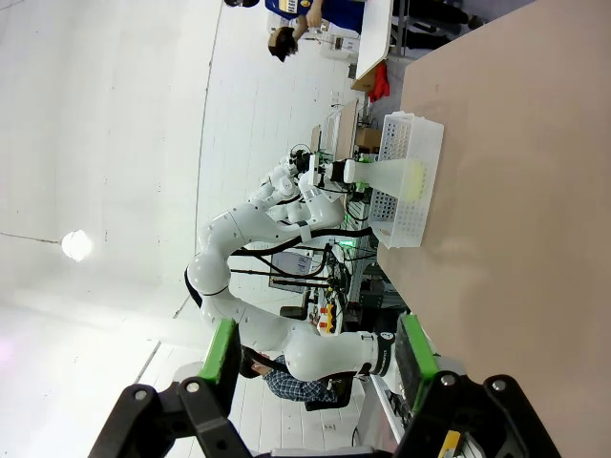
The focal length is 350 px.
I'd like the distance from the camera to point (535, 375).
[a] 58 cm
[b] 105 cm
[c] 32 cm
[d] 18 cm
[c]
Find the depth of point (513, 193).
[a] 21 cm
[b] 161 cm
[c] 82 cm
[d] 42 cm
[d]
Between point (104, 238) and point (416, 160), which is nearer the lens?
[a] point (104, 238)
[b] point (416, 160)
[b]
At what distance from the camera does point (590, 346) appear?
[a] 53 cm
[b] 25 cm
[b]
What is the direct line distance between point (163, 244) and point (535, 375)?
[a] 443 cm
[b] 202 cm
[a]
